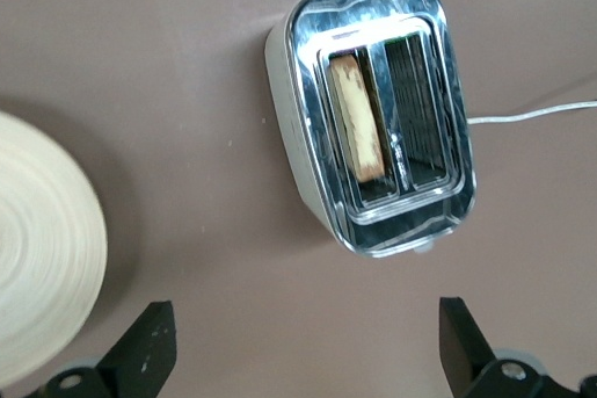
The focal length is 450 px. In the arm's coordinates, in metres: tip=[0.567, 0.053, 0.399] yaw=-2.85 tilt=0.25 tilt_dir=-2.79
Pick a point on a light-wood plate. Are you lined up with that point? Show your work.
Light-wood plate: pixel (35, 228)
Spot straight below the gripper: (246, 161)
Gap right in the picture ≈ -0.221 m
Gap up in the picture ≈ -0.054 m
Picture right, in the arm's axes = (cos(yaw), sin(yaw)) = (cos(-2.85), sin(-2.85)) = (-0.958, -0.287)
Picture up, in the arm's axes = (-sin(yaw), cos(yaw)) = (0.287, -0.958)
Move = gap right · picture right + gap up · picture up = -0.221 · (-0.958, -0.287) + (-0.054) · (0.287, -0.958) = (0.196, 0.115) m
New position = tip + move = (0.567, 0.053) + (0.196, 0.115) = (0.763, 0.168) m
Length of the move = √(0.196² + 0.115²) = 0.227 m
Lined up (within 0.02 m)? 0.227 ≥ 0.02, so no
